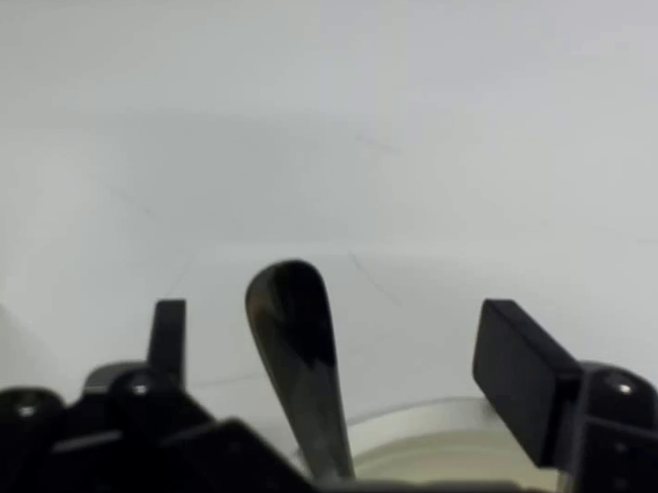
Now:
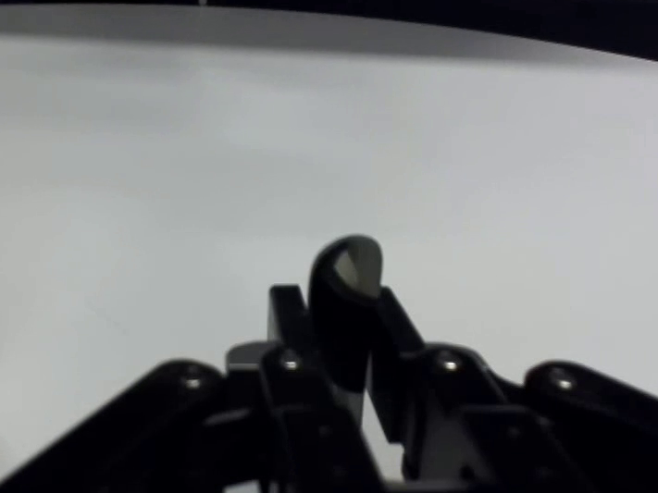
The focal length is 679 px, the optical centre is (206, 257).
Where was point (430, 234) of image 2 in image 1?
[465, 84]
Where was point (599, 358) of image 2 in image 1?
[648, 201]
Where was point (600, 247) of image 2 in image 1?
[645, 85]
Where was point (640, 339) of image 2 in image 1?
out of view
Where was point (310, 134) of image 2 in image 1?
out of view
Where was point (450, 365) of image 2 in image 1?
on the gripper
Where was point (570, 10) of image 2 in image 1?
out of view
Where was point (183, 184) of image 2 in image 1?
[194, 49]
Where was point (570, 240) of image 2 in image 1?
[613, 81]
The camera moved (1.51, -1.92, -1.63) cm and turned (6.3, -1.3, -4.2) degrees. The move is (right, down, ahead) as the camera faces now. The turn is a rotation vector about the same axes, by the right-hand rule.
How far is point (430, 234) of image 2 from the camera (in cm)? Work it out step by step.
In image 1: (465, 84)
Lens distortion: small
With the camera's turn undone = (465, 84) rotated by (-6.3, 1.3, 4.2) degrees = (487, 180)
Shift in x = 487 - 430 = 57 px
Pixels from centre = 487 - 206 = 281 px
Depth = (focal length * move right - pixels from centre * move ahead) / shift = (679 * 1.51 - 281 * (-1.63)) / 57 = (1025.29 - (-458.03)) / 57 = 1483.32 / 57 = 26.0 cm
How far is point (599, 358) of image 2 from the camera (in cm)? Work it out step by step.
In image 1: (648, 201)
Lens distortion: small
With the camera's turn undone = (648, 201) rotated by (-6.3, 1.3, 4.2) degrees = (670, 309)
Shift in x = 670 - 599 = 71 px
Pixels from centre = 670 - 206 = 464 px
Depth = (focal length * move right - pixels from centre * move ahead) / shift = (679 * 1.51 - 464 * (-1.63)) / 71 = (1025.29 - (-756.32)) / 71 = 1781.61 / 71 = 25.1 cm
